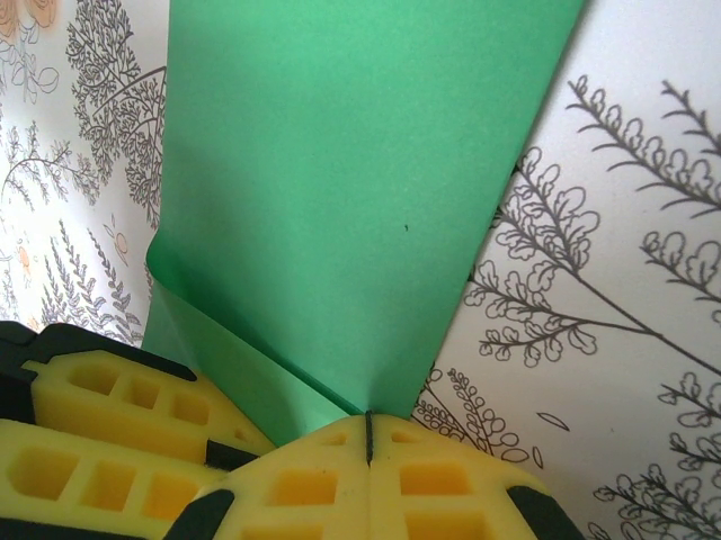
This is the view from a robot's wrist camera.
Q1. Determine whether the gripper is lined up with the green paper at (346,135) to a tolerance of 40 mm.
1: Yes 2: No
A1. 2

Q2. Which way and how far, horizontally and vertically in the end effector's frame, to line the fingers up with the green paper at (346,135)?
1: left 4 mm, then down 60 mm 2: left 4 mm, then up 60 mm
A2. 2

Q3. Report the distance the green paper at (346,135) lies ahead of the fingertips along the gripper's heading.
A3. 15 mm

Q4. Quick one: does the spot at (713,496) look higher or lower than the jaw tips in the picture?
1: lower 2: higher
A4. 1

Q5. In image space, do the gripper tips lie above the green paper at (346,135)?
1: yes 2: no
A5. 2

